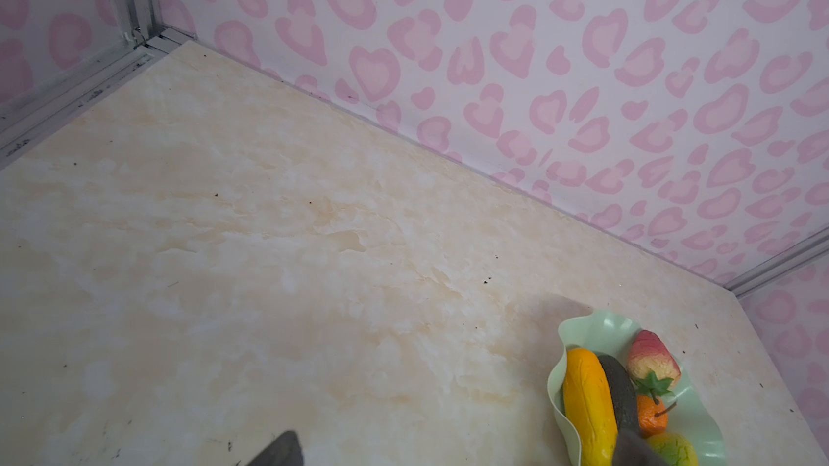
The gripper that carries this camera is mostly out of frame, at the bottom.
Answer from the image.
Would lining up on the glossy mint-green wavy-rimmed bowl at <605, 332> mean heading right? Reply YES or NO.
YES.
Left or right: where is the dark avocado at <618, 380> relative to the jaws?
Right, judging by the image.
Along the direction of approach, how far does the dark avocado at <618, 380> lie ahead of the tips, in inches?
8.2 in.
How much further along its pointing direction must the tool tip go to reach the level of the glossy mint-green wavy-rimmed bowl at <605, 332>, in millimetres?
Around 262 mm to go.
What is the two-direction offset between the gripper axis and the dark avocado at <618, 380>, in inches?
To line the gripper up with the dark avocado at <618, 380> in its own frame, it should move 7.3 in to the right and 7.4 in down.
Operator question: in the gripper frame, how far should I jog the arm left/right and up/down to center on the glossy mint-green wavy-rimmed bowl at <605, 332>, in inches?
Move the gripper 7.4 in to the right and 6.6 in down.
